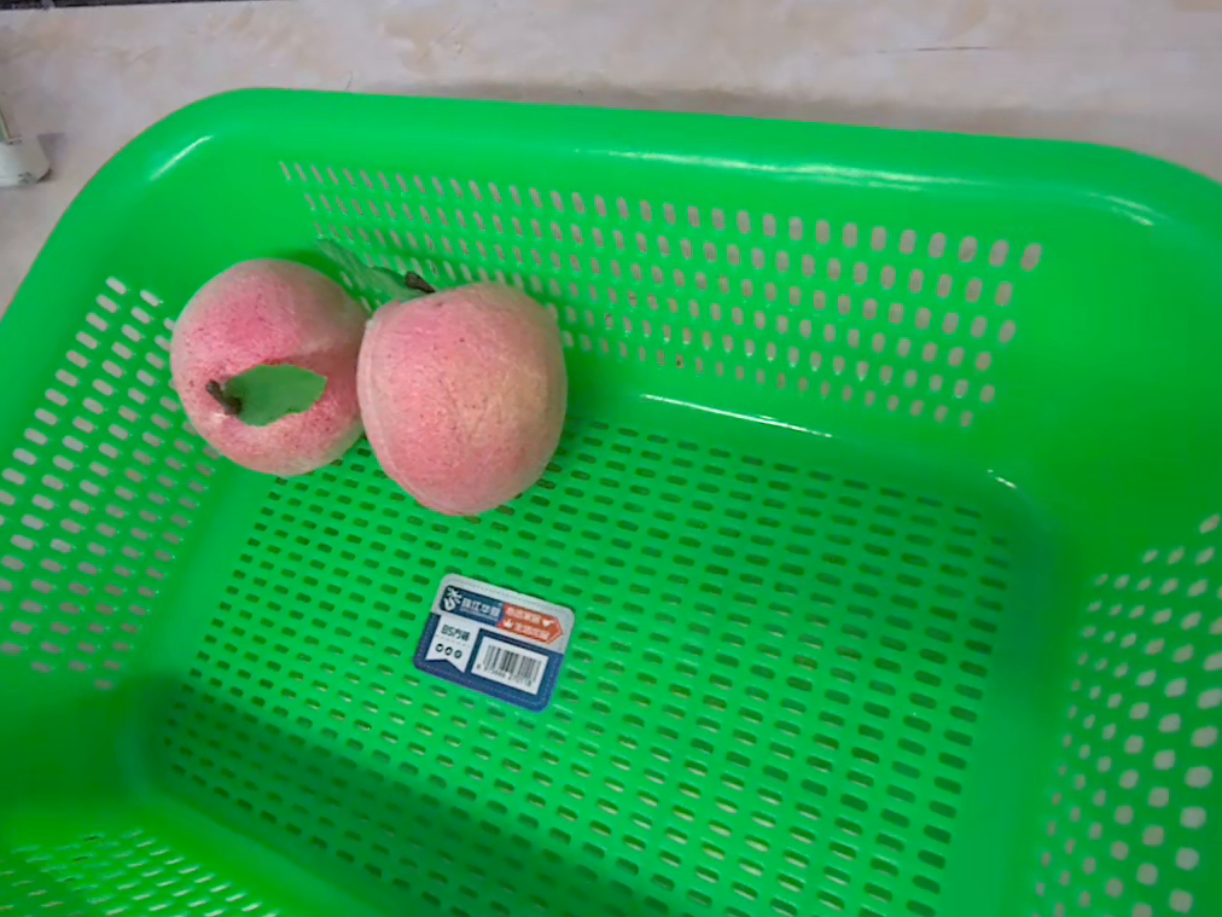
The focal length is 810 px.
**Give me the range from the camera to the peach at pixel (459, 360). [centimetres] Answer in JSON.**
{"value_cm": 25.6}

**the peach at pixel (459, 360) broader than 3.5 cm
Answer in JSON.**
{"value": true}

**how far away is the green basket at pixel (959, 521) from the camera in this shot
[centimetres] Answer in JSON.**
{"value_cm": 26.4}

